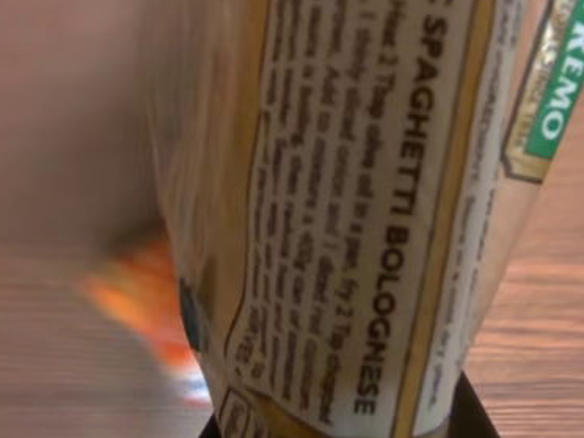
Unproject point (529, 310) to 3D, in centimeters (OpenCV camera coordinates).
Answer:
(12.8, 4.9, 26.6)

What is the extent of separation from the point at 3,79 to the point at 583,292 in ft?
0.978

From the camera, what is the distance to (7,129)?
9.02 inches

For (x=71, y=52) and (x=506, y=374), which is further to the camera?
(x=506, y=374)

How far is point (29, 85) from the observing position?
0.733ft

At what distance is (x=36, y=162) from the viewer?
234mm

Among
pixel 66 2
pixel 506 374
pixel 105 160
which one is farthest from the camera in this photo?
pixel 506 374

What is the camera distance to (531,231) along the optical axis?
0.251 m

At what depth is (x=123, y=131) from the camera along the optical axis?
0.230 metres

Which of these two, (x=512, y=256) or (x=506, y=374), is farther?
(x=506, y=374)

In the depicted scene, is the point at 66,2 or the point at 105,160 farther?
the point at 105,160

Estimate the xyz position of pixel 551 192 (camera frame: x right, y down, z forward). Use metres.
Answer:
(0.130, -0.013, 0.244)

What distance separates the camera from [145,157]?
0.234 meters

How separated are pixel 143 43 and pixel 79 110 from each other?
0.134 feet

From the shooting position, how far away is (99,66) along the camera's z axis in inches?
8.71

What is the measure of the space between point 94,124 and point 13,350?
0.122m

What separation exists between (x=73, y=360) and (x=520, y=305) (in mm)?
232

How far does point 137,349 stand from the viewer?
0.873ft

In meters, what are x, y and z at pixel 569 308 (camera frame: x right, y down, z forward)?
(0.151, 0.049, 0.266)

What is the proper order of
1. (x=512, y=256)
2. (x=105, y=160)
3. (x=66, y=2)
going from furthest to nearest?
1. (x=512, y=256)
2. (x=105, y=160)
3. (x=66, y=2)

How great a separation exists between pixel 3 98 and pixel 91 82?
3.7 cm

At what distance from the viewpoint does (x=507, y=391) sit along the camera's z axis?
0.927 feet

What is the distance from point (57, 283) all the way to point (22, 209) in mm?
38
